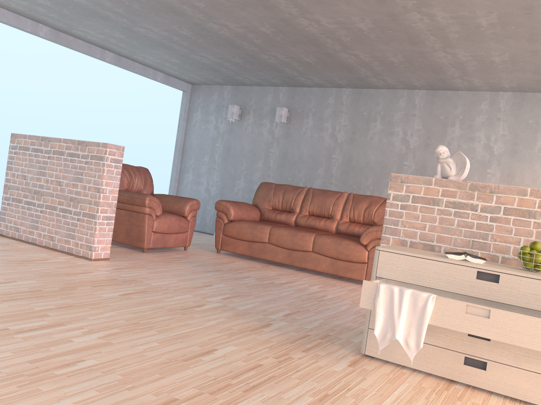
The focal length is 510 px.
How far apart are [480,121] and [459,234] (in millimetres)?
3930

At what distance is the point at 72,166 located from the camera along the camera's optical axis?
4740 millimetres

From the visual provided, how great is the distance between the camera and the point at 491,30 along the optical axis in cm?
436

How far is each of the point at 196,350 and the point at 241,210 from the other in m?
3.84

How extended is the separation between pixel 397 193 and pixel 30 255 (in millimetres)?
3136

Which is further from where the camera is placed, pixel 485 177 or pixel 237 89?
pixel 237 89

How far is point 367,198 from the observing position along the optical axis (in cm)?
616

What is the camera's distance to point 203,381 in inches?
84.9

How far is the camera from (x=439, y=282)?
2642 millimetres

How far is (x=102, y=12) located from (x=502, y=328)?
16.2 ft

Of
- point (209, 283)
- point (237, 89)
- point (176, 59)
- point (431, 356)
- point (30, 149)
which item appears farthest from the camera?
point (237, 89)

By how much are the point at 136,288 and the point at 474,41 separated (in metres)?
3.68

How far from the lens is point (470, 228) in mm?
3009

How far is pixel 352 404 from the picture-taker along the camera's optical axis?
2.13m

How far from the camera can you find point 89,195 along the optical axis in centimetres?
461

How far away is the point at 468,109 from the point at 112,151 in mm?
4465

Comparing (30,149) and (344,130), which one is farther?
(344,130)

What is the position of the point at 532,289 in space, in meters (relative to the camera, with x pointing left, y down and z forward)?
(-1.24, 0.41, 2.43)

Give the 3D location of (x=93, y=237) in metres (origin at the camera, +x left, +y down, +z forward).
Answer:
(1.58, 0.31, 4.56)

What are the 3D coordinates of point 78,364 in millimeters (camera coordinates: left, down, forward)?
(805, 678, 2149)

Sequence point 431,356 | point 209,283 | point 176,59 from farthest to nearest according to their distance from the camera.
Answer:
point 176,59 → point 209,283 → point 431,356

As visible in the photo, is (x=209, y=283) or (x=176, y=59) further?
(x=176, y=59)

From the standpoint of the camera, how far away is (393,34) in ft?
15.8
